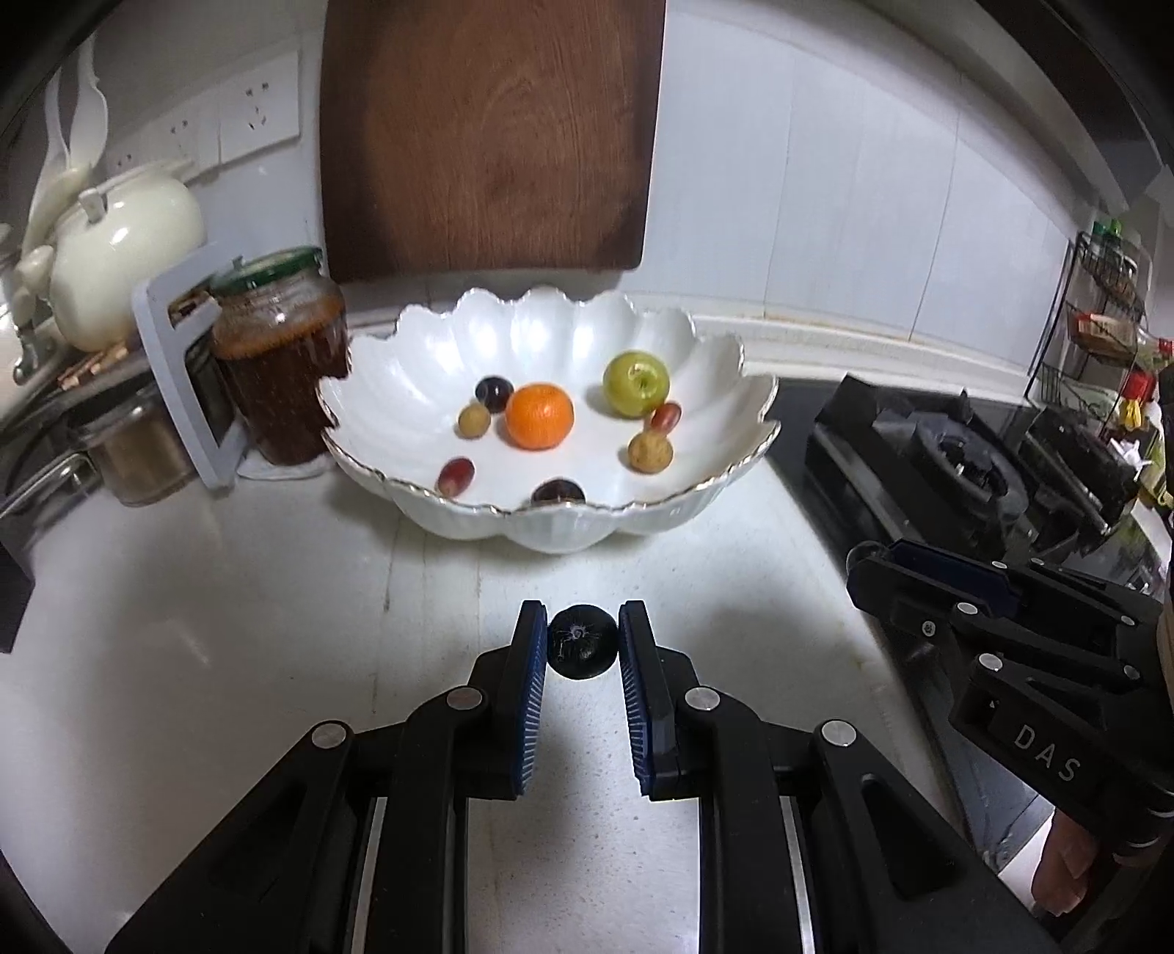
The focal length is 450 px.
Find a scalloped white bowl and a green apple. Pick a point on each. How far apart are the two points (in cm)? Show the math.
Scalloped white bowl: pixel (405, 392), depth ≈ 30.6 cm
Green apple: pixel (633, 379), depth ≈ 30.0 cm
Gap across the image ≈ 16.4 cm
Depth gap = 30.6 - 30.0 = 0.6 cm
Straight-line distance = √(gap across the image² + depth gap²) = √(16.4² + 0.6²) = 16.4 cm
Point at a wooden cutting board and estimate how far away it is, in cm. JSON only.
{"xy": [486, 133], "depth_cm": 25.4}
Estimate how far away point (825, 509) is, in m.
0.274
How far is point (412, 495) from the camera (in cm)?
17.0
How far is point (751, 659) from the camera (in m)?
0.198
